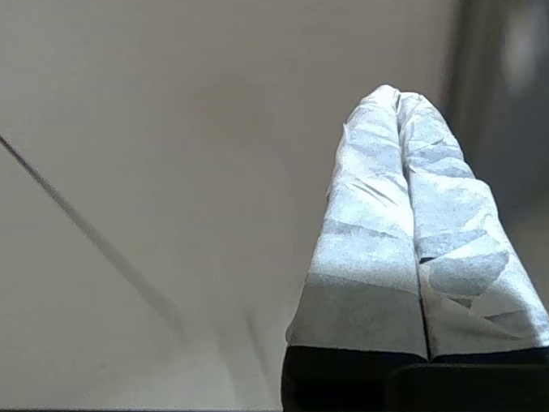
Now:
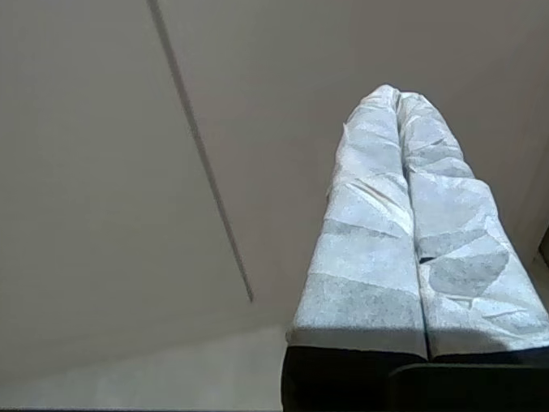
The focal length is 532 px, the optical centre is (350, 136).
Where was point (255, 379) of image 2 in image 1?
[201, 398]
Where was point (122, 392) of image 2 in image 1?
out of view
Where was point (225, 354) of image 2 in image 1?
[169, 383]
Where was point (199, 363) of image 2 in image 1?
[148, 398]
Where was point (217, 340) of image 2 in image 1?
[160, 372]
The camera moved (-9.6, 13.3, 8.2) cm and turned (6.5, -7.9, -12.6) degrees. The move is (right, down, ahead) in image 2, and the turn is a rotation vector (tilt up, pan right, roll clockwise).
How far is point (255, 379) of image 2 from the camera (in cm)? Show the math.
In image 1: (201, 398)
Lens distortion: small
With the camera's turn undone = (201, 398) rotated by (-6.5, 7.9, 12.6) degrees = (210, 433)
Parallax in y = 433 - 379 = 54 px
Pixels from centre = 433 - 136 = 297 px
Depth = (focal length * move down - pixels from centre * move ahead) / parallax = (532 * 13.3 - 297 * 8.2) / 54 = (7075.6 - 2435.4) / 54 = 4640.2 / 54 = 85.9 cm
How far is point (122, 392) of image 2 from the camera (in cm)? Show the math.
In image 1: out of view, so can't triangulate
Estimated depth: about 84.6 cm
